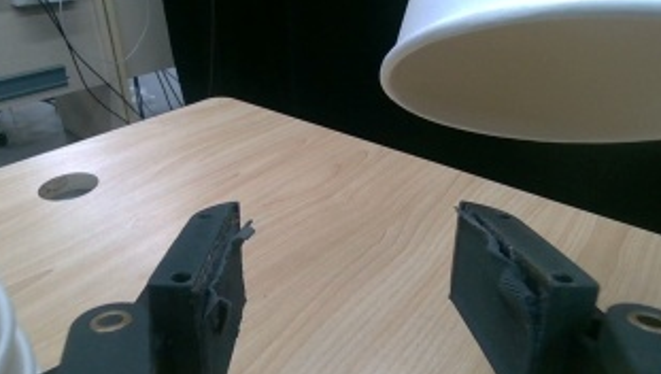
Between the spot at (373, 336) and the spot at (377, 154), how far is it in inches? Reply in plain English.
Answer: The spot at (377, 154) and the spot at (373, 336) are 9.4 inches apart.
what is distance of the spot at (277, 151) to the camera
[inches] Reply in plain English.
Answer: The z-distance from the camera to the spot at (277, 151) is 18.2 inches.
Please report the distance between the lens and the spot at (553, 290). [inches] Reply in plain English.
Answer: From the viewpoint of this photo, the spot at (553, 290) is 2.9 inches away.
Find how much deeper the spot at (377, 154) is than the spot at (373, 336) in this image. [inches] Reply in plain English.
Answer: Along the optical axis, the spot at (377, 154) is offset behind the spot at (373, 336) by 8.1 inches.
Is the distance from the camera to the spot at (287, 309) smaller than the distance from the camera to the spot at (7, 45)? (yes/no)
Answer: yes
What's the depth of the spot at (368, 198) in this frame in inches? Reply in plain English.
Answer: Along the camera's viewing axis, the spot at (368, 198) is 15.3 inches out.
